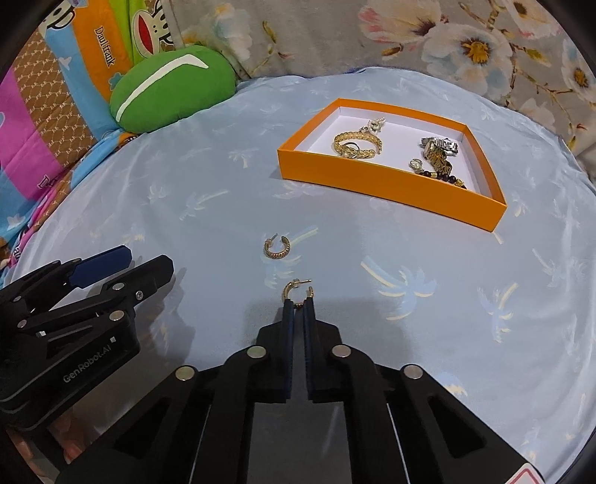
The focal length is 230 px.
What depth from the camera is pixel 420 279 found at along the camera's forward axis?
135mm

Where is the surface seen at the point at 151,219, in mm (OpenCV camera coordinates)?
(-150, -31, 199)

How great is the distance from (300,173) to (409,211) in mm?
101

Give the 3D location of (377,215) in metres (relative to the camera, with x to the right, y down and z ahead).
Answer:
(0.062, -0.028, 0.174)

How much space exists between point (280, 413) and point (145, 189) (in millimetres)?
289

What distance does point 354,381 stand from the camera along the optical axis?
63 mm

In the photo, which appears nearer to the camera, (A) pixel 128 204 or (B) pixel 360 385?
(B) pixel 360 385

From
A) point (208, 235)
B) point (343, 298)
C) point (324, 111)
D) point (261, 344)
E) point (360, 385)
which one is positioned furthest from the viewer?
point (324, 111)

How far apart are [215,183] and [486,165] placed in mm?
295

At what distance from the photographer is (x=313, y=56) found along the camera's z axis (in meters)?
0.41

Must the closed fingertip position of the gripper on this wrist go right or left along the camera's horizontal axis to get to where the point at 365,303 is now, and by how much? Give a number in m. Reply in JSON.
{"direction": "right", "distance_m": 0.038}

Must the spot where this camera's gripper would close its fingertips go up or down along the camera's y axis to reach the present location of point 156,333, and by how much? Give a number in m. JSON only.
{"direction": "down", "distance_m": 0.018}

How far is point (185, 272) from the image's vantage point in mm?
155

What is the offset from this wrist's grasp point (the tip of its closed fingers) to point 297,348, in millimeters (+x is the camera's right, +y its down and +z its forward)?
(-2, 16, -13)

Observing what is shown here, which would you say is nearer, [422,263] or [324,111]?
[422,263]

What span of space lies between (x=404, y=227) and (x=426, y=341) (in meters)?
0.09

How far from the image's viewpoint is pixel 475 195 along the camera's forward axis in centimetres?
13.8

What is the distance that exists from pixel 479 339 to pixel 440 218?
0.10 m

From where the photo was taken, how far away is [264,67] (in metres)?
0.47

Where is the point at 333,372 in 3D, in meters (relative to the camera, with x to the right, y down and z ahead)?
(0.012, 0.042, 0.072)

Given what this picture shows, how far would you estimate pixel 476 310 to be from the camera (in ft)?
0.37

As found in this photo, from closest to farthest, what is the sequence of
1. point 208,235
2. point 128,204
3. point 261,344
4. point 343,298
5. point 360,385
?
point 360,385
point 261,344
point 343,298
point 208,235
point 128,204

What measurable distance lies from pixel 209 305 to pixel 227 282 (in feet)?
0.07

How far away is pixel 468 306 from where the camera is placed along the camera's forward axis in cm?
11.7

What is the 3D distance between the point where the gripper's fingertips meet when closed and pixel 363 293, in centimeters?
3.9

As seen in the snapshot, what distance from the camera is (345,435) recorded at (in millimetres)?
84

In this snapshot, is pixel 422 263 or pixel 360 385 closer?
pixel 360 385
